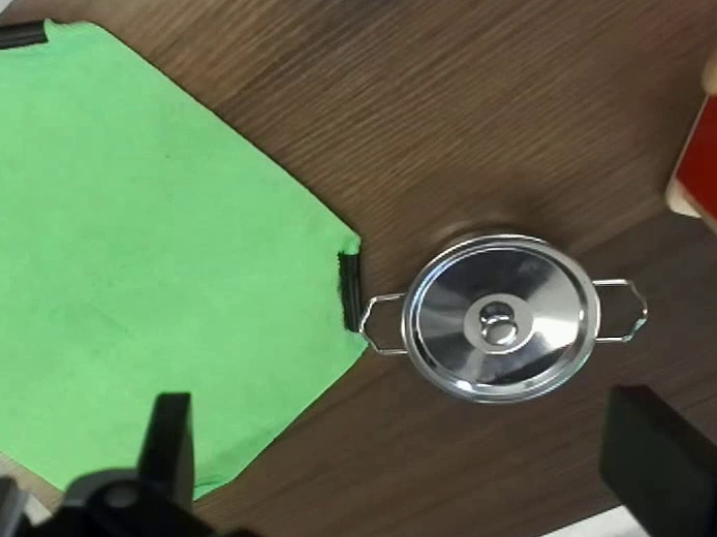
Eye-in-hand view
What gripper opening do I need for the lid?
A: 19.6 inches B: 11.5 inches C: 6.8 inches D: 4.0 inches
D
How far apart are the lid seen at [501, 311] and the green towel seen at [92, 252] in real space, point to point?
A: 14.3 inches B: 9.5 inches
B
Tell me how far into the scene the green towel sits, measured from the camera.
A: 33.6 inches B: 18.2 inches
B
